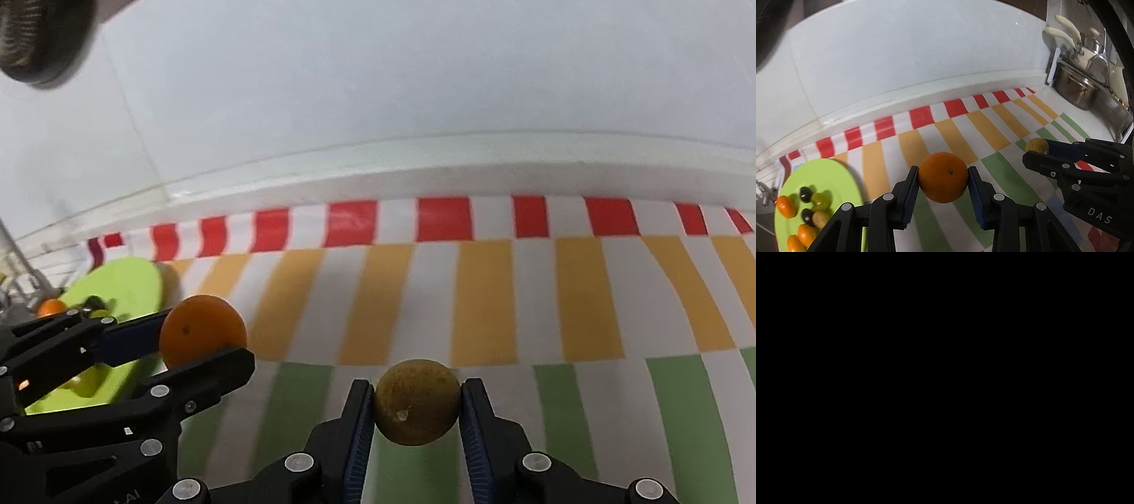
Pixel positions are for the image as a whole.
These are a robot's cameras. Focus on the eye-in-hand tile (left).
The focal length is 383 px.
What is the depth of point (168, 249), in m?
0.331
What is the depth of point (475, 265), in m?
0.259
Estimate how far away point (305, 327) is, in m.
0.238
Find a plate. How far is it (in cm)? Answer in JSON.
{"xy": [121, 284], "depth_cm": 29.0}
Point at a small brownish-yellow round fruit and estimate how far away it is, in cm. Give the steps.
Position in the image: (417, 402)
Edge pixels: (418, 358), (418, 447)
Span in the image = 447 − 358 = 89 px
Physical span ≈ 2.7 cm
Depth = focal length × physical span ÷ span in the image = 383 × 2.7 ÷ 89 = 11.6 cm
